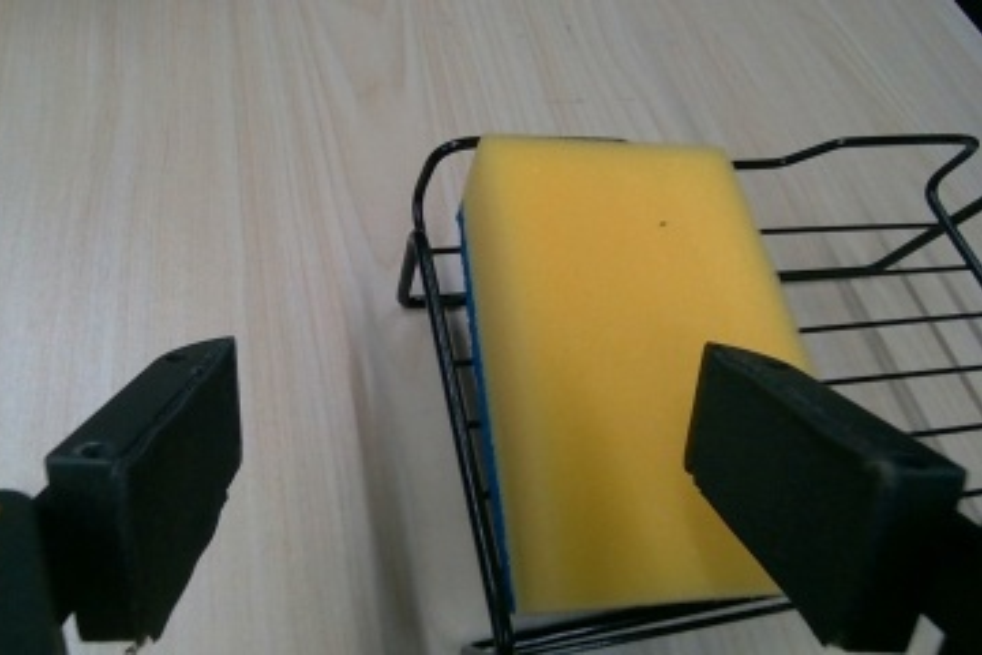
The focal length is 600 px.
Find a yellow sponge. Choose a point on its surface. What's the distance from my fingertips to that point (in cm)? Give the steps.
Where the fingertips would meet: at (452, 361), depth ≈ 11.2 cm
Yellow sponge: at (620, 277), depth ≈ 14.2 cm
Forward = object depth - fingertip depth = 14.2 - 11.2 = 3.0 cm
Right of the fingertips ≈ 4.3 cm
Down from the fingertips ≈ -1.9 cm
Distance = √(forward² + right² + down²) = √(3.0² + 4.3² + (-1.9)²) = 5.6 cm
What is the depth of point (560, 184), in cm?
15.1
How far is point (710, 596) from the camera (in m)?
0.110
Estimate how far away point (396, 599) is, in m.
0.161
